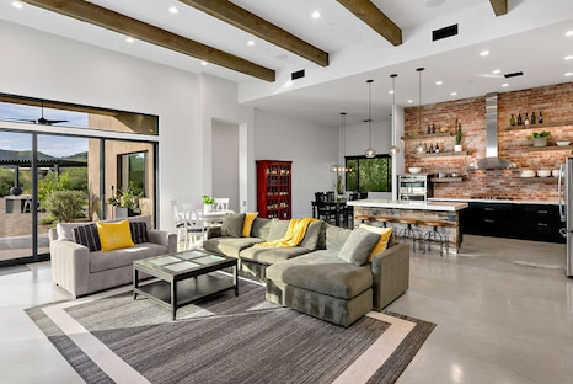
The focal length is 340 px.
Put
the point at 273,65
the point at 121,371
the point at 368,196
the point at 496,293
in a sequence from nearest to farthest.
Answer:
the point at 121,371 < the point at 496,293 < the point at 273,65 < the point at 368,196

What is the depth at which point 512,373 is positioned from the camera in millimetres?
2558

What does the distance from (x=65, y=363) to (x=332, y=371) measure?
6.67 ft

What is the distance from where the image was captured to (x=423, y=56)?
5603mm

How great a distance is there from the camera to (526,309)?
3.77m

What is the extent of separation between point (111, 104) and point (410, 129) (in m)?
7.60

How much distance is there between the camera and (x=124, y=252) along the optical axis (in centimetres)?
444

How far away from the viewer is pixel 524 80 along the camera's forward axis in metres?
7.13

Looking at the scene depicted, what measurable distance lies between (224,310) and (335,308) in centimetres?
119

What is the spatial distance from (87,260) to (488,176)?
874 cm

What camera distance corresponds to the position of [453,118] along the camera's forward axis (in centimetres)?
903

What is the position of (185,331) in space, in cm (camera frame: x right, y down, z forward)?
(-95, 129, 316)

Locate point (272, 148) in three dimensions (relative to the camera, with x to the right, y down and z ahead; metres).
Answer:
(-0.44, -1.30, 10.10)

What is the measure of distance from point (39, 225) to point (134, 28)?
369cm

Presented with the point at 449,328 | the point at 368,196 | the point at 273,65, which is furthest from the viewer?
the point at 368,196

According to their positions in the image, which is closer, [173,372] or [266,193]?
[173,372]

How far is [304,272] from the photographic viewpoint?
3.60m

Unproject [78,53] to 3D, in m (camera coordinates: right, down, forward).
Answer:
(-3.72, -2.46, 5.90)

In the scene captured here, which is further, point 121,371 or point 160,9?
point 160,9

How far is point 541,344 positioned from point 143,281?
4.39 m

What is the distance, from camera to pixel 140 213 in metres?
7.20

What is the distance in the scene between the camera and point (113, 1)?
4680 mm

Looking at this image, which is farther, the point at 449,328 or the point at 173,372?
the point at 449,328
